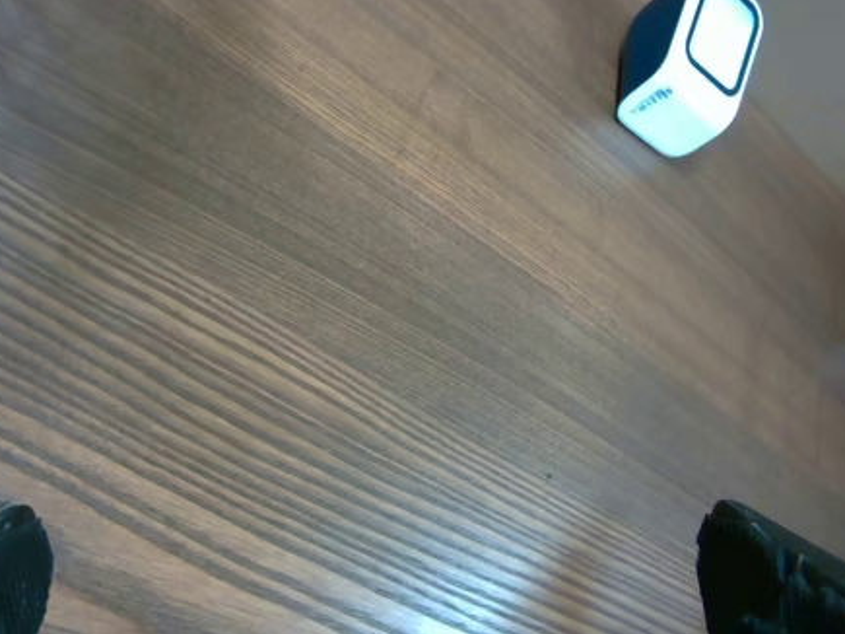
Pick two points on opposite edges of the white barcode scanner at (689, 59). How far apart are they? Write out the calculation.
Real size ~ 10.1 cm
Endpoints: (625, 40), (746, 77)
Apparent size = sqrt((746 - 625)**2 + (77 - 40)**2) = 127 px
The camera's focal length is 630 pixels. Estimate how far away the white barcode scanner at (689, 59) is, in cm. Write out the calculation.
Distance from the camera = focal length * real size / apparent size = 630 * 10.1 / 127 = 50.1 cm
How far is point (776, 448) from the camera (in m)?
0.53
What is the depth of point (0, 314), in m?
0.25
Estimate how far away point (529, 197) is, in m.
0.44
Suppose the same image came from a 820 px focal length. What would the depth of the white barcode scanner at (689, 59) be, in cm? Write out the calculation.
Distance from the camera = focal length * real size / apparent size = 820 * 10.1 / 127 = 65.2 cm
